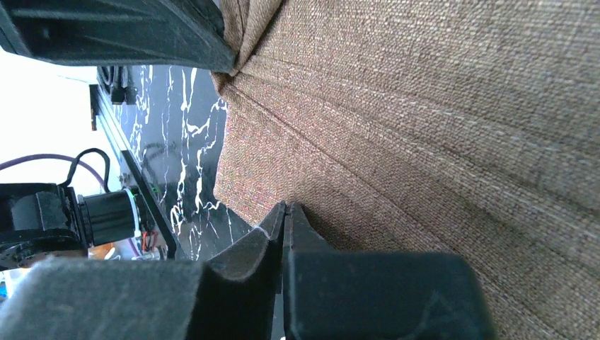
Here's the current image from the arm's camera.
Input: what depth is pixel (28,188) at
Answer in a sentence.
Output: Its depth is about 31.1 cm.
Input: What's the camera depth reading for pixel (61,210)? Answer in a sentence.
Output: It's about 32.0 cm away.
Input: How far is pixel (28,188) to pixel (61,210)? Tell me briefly.
Output: About 3.8 cm.
Input: Estimate the distance between the camera and pixel (490,47). Tell me briefly.
Output: 7.5 cm or so.
Input: Estimate depth: pixel (384,15). Tell me briefly.
Output: About 9.4 cm.
Input: Seen from the camera, which is farther off, pixel (143,247) or pixel (230,249)? Answer in a sentence.
Output: Pixel (143,247) lies farther out.
Input: Please report the distance between the lens and pixel (420,143). Answer in a sentence.
Output: The depth is 9.3 cm.
Input: dist pixel (230,249) to pixel (143,247)? Tell me briefly.
Output: Close to 34.0 cm.
